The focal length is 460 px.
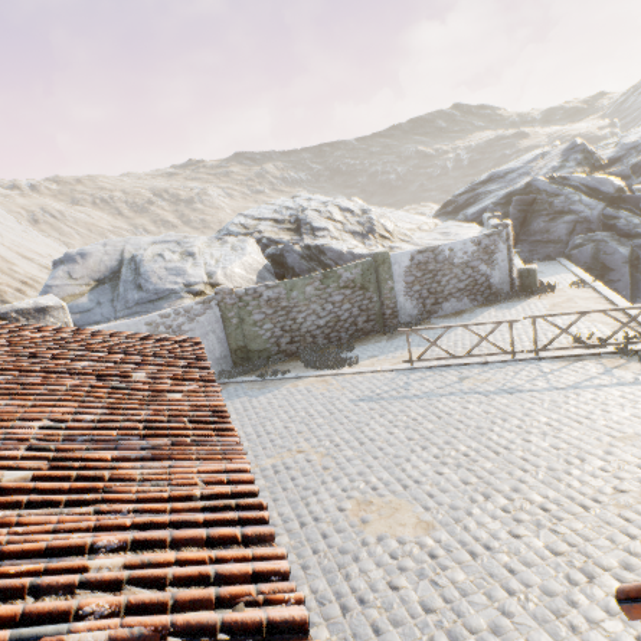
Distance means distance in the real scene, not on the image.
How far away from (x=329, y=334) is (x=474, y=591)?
42.3 ft

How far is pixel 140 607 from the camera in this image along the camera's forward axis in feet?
7.12

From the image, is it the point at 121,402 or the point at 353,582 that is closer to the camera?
the point at 121,402

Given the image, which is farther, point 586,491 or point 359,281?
point 359,281

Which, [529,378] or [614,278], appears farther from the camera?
[614,278]

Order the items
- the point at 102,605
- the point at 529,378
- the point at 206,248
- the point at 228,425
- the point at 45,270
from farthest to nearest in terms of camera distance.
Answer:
the point at 45,270, the point at 206,248, the point at 529,378, the point at 228,425, the point at 102,605

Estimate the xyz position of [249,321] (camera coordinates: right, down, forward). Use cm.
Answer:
(-268, 9, 1724)

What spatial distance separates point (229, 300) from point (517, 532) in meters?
12.4

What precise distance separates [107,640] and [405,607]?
16.2 feet

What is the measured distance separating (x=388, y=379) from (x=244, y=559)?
1135 centimetres

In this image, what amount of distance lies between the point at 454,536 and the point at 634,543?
7.64 feet

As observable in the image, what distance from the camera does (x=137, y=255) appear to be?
65.4 ft

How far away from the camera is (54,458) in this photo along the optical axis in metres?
3.53

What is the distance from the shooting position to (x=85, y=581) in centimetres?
225

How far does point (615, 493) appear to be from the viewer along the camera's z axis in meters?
7.24

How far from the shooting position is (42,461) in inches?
134

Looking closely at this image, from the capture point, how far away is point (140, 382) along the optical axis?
19.4 feet

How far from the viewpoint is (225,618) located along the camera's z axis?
2.14 m

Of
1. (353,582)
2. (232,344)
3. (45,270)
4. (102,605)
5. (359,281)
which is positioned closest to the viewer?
(102,605)

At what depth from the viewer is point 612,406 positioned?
32.3ft

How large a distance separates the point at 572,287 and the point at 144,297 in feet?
58.4

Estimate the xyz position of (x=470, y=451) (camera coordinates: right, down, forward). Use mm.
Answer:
(2960, 2626, 9141)

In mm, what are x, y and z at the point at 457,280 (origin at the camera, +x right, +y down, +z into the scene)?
(5754, -1657, 19833)
